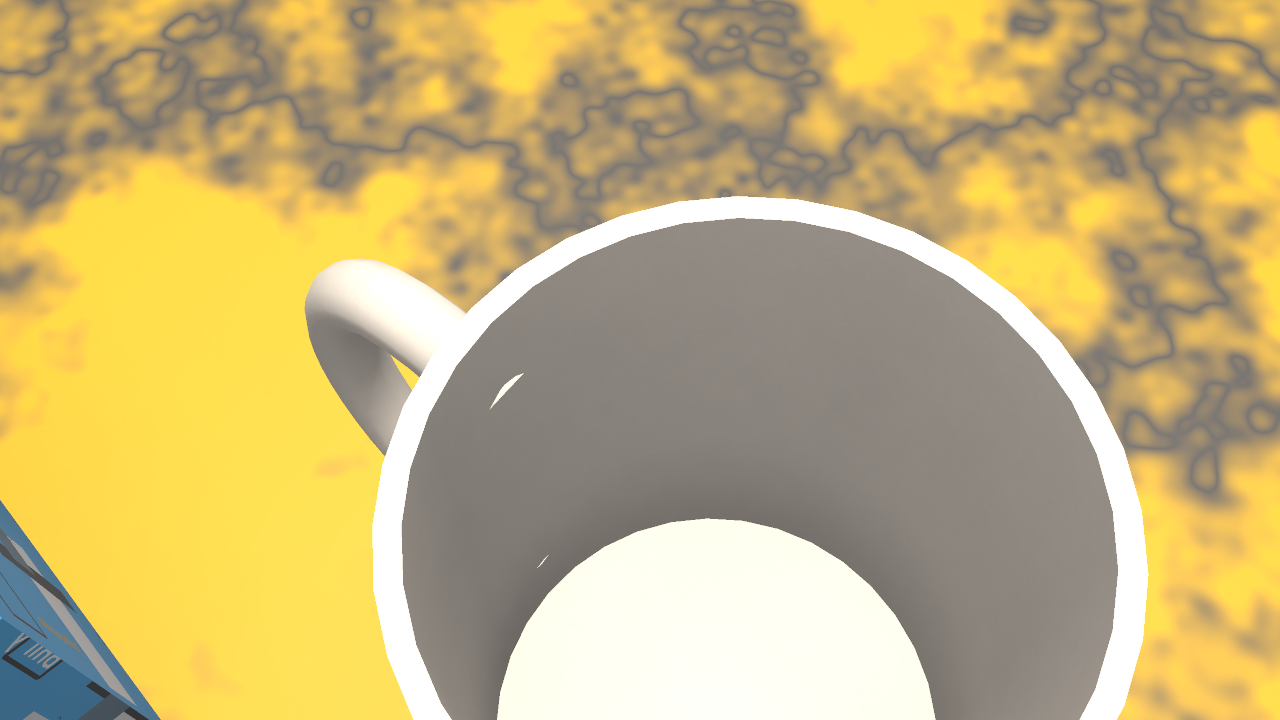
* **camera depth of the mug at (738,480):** 23.0 cm
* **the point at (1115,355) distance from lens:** 26.6 cm
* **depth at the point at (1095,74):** 29.7 cm
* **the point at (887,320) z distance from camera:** 17.1 cm
